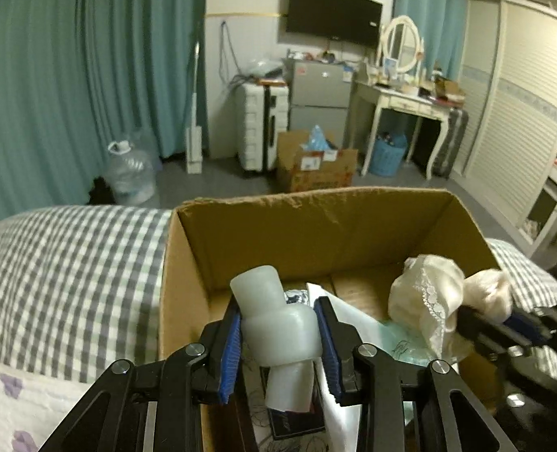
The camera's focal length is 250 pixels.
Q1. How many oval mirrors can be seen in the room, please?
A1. One oval mirror.

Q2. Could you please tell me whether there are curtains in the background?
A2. Yes, there are.

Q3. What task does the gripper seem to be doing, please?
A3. It seems to be putting a white plastic item into a cardboard box or taking it out.

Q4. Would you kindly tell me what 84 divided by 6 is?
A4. 14

Q5. Which would the camera see as farther away: the spot at <130, 289> or the floor carton at <315, 166>?
A5. the floor carton at <315, 166>

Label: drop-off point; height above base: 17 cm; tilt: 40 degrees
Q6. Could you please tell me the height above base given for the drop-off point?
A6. 17 cm

